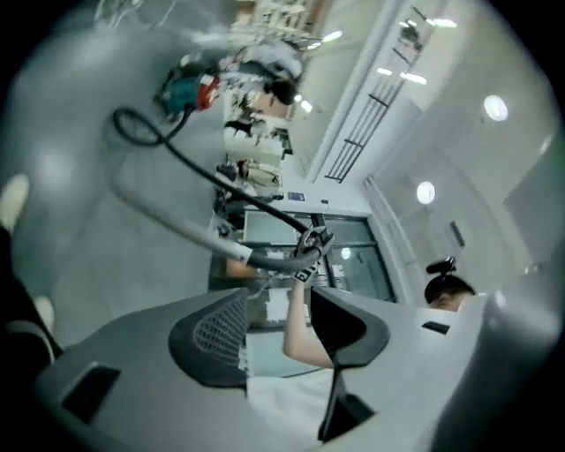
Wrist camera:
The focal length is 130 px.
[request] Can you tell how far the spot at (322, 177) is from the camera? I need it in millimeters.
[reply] 3923 mm.
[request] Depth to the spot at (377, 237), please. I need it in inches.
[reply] 143.6 in.
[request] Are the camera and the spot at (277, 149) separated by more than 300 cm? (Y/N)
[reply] Y.
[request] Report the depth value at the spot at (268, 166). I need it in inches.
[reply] 139.6 in.
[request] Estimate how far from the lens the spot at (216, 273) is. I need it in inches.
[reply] 98.6 in.
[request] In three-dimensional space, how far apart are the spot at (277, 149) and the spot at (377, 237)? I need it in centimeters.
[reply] 415.3 cm.
